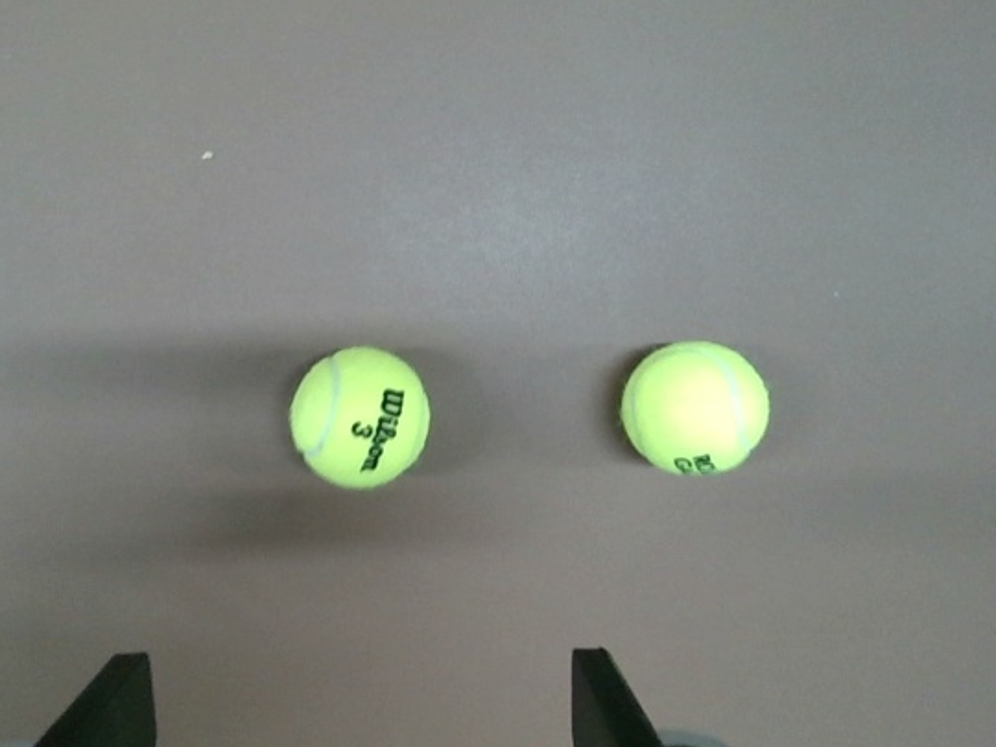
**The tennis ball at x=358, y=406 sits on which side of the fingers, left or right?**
Left

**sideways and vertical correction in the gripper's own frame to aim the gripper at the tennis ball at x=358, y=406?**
0.5 inches to the left / 1.5 inches up

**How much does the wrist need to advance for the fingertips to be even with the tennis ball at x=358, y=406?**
6.9 inches

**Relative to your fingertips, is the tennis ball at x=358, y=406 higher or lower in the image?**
Higher

